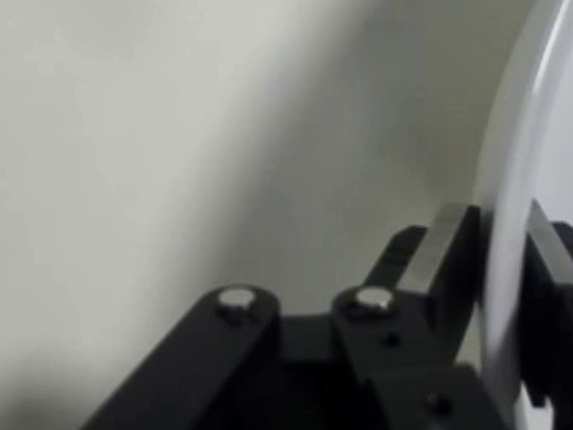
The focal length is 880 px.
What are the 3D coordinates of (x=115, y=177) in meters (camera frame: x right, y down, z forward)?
(-0.031, -0.007, 0.164)

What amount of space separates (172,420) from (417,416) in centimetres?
2.8

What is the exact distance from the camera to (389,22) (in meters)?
0.20

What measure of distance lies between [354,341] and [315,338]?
0.48 inches

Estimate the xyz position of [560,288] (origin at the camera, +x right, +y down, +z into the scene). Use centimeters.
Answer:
(4.1, 1.1, 13.3)

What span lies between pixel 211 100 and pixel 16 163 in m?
0.04

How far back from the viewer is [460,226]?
157 mm

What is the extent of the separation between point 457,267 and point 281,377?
3.9cm

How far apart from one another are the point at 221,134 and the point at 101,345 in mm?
46

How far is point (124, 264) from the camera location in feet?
0.55

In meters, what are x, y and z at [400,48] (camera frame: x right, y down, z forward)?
(0.027, -0.039, 0.202)

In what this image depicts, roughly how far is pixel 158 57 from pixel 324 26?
0.135 ft

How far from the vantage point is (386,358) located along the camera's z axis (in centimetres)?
11.4

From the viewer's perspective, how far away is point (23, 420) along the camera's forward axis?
0.16 metres

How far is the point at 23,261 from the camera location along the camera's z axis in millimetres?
155

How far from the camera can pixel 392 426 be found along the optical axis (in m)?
0.09

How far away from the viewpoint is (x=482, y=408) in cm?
9.7

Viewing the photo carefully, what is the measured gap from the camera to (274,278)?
0.19m
